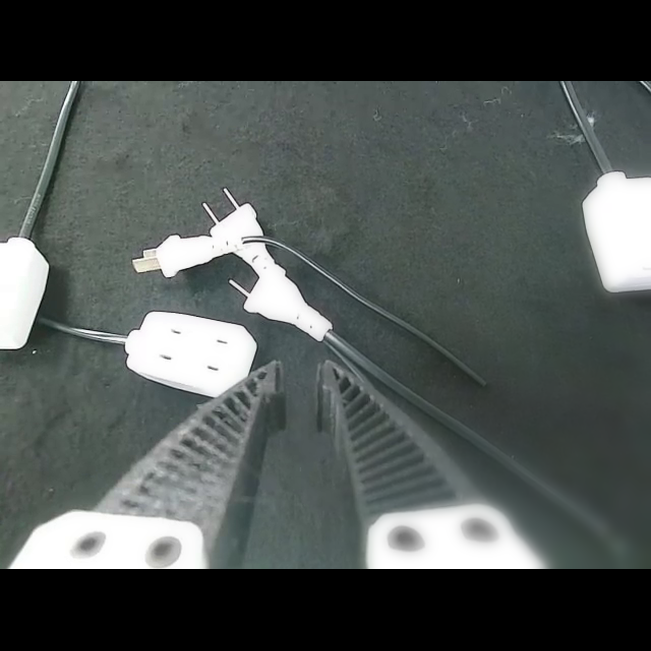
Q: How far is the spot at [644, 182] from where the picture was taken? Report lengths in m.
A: The depth is 0.209 m.
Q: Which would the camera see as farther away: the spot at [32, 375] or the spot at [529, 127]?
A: The spot at [529, 127] is further away.
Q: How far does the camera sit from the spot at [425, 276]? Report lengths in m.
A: Somewhere near 0.222 m.
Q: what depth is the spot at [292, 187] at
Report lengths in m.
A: Its depth is about 0.247 m.
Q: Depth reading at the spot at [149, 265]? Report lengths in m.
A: About 0.222 m.
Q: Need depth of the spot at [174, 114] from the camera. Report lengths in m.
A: 0.274 m, roughly.
